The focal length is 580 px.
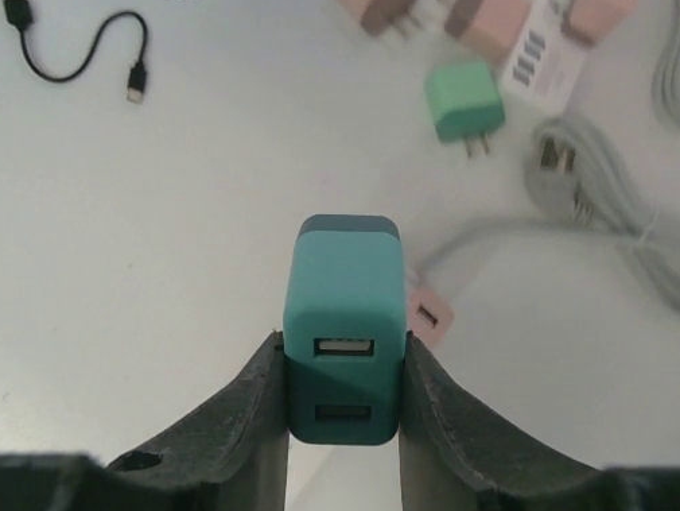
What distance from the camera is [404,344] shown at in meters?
0.13

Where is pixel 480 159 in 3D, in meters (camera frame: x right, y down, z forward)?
(0.096, -0.065, 0.397)

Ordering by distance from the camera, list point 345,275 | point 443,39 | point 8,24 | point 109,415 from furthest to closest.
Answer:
point 443,39
point 8,24
point 109,415
point 345,275

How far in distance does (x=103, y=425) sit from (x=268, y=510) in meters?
0.27

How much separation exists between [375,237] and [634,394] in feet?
1.09

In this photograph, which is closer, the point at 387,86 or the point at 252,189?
the point at 252,189

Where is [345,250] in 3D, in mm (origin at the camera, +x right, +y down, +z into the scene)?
(1, -1, 130)

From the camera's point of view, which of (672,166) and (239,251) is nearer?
(239,251)

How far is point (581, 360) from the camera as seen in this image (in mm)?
384

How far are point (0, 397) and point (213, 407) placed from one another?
0.28m

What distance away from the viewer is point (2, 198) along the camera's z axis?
33.2 centimetres

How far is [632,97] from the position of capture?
0.43 metres

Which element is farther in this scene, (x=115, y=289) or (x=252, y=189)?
(x=252, y=189)

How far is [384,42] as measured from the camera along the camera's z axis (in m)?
0.40

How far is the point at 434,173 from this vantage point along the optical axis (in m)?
0.39

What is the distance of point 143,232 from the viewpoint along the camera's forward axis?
0.34 m

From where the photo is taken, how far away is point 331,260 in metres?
0.13

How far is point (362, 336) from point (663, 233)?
33.6 cm

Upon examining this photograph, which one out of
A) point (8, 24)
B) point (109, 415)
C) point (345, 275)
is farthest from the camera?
point (8, 24)

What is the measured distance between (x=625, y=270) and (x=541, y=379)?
0.338 ft

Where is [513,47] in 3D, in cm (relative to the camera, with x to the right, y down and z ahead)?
(11.5, -13.7, 38.7)

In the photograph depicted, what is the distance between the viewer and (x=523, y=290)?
0.39 metres

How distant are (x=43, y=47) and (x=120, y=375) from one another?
200 millimetres
